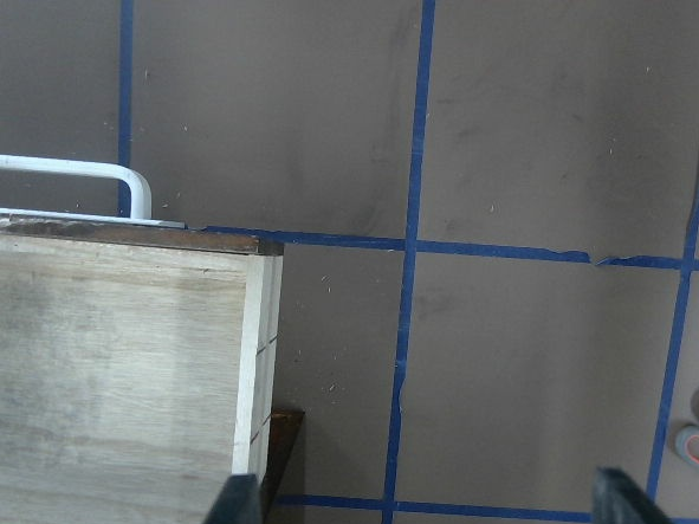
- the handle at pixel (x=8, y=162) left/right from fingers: 23.2 centimeters left
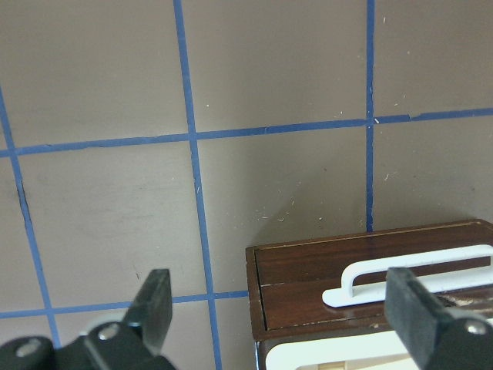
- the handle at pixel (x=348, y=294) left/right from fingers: 7.8 centimeters right
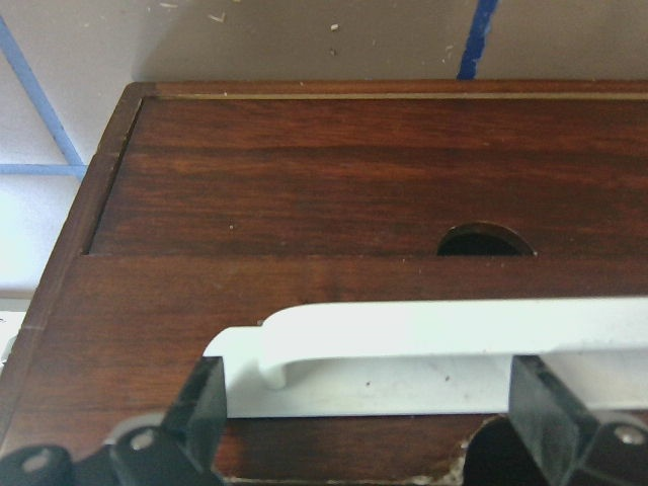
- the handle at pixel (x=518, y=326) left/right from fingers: 4.3 centimeters right
